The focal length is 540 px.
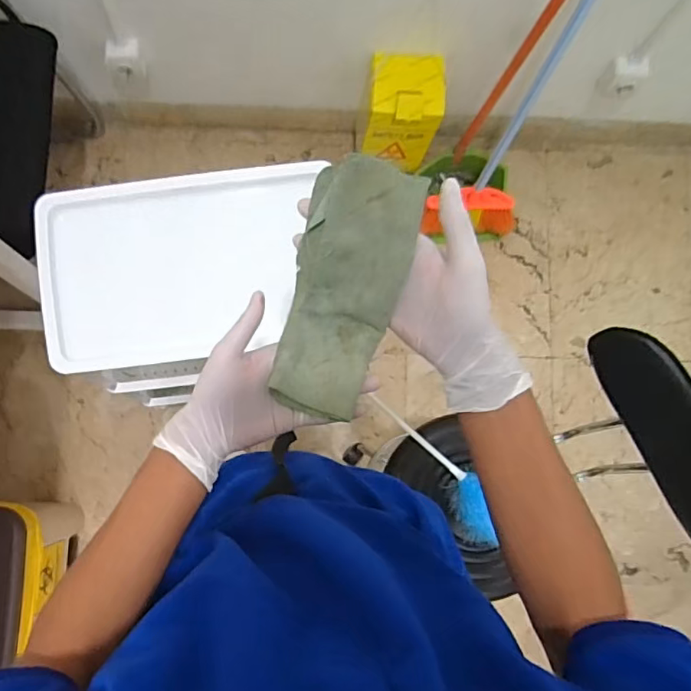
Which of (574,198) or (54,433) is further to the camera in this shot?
(574,198)

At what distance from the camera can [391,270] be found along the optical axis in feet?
1.321

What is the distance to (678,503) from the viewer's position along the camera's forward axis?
2.491ft

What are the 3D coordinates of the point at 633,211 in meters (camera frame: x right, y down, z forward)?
(0.742, -0.333, 1.588)

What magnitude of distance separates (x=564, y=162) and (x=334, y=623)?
156.5cm

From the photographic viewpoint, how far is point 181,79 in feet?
4.400

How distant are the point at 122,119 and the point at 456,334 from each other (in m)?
1.343

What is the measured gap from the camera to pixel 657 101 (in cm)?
181.5

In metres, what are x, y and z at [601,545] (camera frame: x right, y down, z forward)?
(0.176, 0.144, 0.389)

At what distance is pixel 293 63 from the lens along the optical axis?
4.428 ft

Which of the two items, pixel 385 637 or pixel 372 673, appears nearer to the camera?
pixel 372 673

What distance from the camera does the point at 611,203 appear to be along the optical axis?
62.60 inches

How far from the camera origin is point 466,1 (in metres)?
1.170

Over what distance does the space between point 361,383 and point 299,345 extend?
0.192 ft

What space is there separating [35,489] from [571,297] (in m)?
1.485

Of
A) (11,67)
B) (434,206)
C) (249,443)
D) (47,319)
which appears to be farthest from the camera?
(434,206)

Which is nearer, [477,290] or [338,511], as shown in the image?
[477,290]

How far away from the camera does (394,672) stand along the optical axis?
0.239 meters

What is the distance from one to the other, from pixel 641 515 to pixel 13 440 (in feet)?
5.324

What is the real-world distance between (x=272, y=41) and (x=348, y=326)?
109.9 cm

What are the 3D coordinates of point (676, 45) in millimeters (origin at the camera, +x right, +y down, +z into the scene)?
(880, -796, 1718)

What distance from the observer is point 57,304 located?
74.9 cm

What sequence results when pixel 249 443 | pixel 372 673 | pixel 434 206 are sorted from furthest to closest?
pixel 434 206, pixel 249 443, pixel 372 673
